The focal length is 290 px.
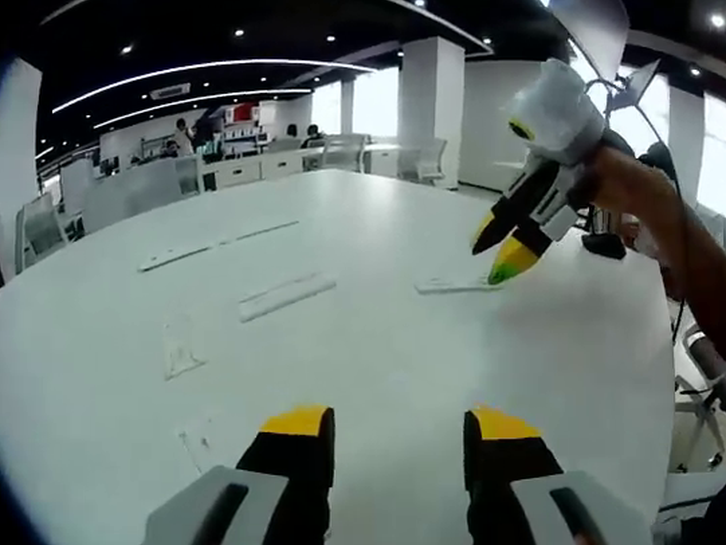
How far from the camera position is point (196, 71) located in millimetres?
3704

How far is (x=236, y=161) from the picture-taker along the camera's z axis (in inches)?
82.83

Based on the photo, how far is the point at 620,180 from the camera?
0.152m

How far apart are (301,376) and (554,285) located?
11.49 inches

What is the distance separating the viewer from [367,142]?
2.788 m

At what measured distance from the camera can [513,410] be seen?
0.147 metres

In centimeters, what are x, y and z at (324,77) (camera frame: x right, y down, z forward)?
(-103.1, -451.7, 544.0)

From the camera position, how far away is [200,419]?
14.5cm

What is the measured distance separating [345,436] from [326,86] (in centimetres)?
718.8

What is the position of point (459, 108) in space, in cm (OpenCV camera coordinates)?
(148.9, -267.3, 383.9)

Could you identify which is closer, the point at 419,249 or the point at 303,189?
the point at 419,249

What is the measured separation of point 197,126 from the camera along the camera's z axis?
4610 millimetres

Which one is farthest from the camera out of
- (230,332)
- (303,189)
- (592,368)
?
(303,189)

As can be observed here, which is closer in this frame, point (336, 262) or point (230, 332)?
point (230, 332)

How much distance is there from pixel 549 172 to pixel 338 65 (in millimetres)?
6088

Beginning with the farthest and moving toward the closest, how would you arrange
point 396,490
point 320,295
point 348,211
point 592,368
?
point 348,211
point 320,295
point 592,368
point 396,490

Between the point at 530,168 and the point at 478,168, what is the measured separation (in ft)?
16.826

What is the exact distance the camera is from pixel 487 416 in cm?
8.8

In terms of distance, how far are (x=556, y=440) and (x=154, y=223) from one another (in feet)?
2.700

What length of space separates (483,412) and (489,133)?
5.336 m

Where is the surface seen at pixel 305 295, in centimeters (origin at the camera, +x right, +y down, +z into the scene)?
(-5.7, 2.3, 27.6)

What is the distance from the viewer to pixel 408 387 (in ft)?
0.571
